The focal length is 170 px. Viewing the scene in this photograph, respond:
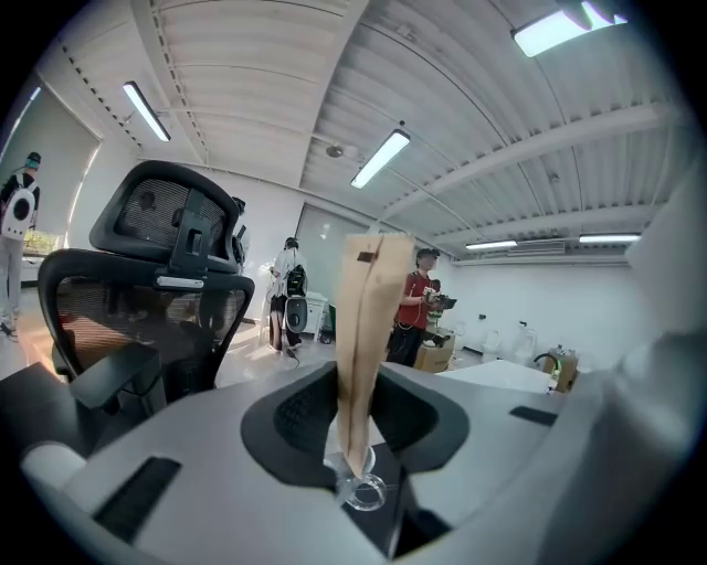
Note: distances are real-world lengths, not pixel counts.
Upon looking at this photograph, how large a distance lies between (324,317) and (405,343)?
1.91 m

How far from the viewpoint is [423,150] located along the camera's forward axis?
5.624 ft

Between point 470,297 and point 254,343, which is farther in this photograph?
point 470,297

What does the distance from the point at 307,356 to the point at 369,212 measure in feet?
10.42

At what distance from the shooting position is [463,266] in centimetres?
457.7

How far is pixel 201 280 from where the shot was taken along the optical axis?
0.26 metres

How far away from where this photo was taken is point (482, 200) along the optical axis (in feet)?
7.38

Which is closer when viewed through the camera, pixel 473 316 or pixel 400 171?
pixel 400 171

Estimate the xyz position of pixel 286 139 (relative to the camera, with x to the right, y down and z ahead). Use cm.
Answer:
(-96.9, -207.0, 188.7)

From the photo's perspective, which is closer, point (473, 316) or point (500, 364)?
point (500, 364)

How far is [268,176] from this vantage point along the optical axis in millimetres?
2761

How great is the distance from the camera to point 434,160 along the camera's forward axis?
1.83m

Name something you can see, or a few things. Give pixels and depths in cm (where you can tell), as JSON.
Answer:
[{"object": "clear glass cup", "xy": [365, 491]}, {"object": "tan toothbrush", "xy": [370, 319], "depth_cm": 7.4}]

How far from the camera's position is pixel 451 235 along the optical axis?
3.74 metres

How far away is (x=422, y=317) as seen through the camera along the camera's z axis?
5.204 ft

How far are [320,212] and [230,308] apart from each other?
11.346 ft

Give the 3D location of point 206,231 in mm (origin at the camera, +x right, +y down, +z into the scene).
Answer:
(-280, -96, 248)

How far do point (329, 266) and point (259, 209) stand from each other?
1850 millimetres
